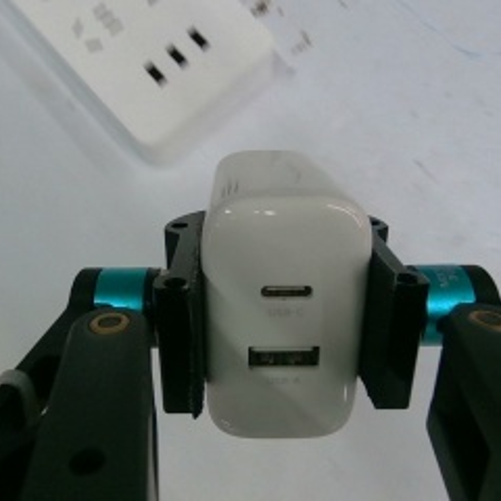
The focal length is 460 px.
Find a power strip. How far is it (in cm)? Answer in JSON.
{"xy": [161, 55], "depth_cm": 22.4}
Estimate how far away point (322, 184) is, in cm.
9.5
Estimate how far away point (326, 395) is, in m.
0.10
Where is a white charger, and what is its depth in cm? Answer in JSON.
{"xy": [287, 230], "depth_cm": 8.9}
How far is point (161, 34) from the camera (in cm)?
22.6
